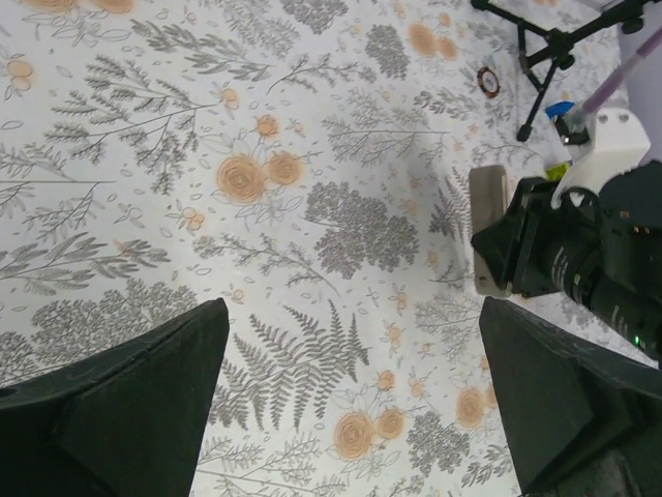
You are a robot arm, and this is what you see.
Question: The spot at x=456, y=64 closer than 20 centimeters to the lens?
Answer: no

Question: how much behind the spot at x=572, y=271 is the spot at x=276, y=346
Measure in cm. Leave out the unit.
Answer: 5.4

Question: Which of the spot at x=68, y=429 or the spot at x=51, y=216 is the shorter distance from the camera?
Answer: spot at x=68, y=429

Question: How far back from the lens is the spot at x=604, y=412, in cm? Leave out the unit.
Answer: 7.2

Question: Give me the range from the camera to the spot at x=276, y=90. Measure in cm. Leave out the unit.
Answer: 39.7

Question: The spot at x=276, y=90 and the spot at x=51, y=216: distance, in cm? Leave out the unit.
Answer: 20.3

